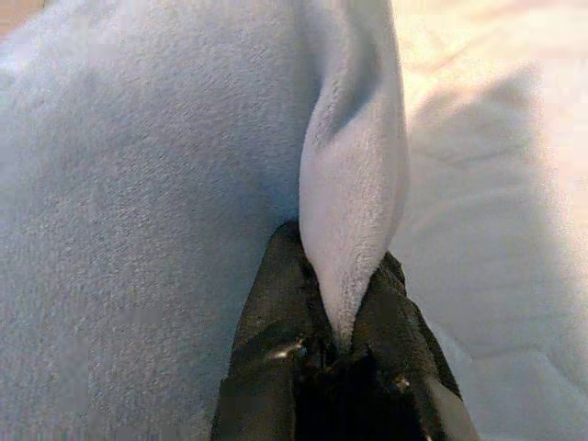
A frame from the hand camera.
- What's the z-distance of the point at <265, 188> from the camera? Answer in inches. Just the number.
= 3.4
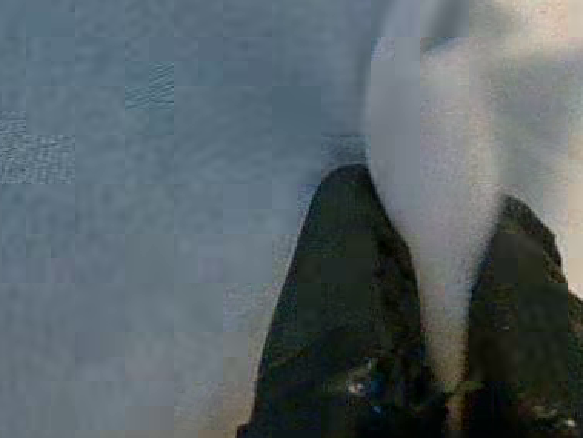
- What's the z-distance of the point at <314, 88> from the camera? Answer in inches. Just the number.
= 3.7
